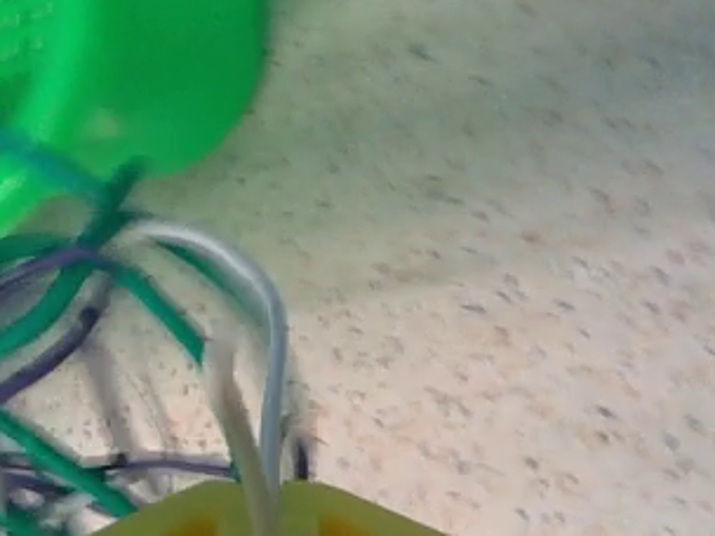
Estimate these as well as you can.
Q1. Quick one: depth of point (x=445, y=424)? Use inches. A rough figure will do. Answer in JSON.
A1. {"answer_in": 9}

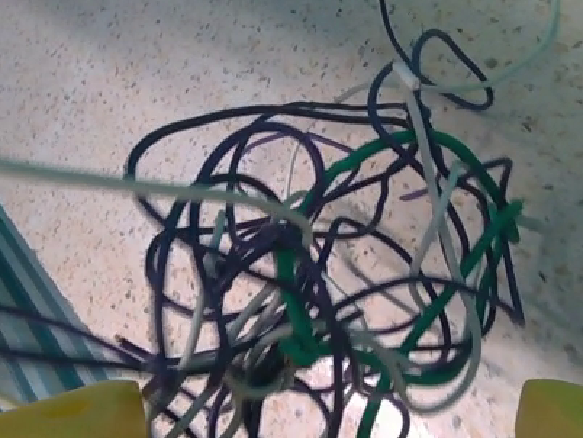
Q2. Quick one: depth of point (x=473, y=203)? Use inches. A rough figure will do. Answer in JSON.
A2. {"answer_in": 7}

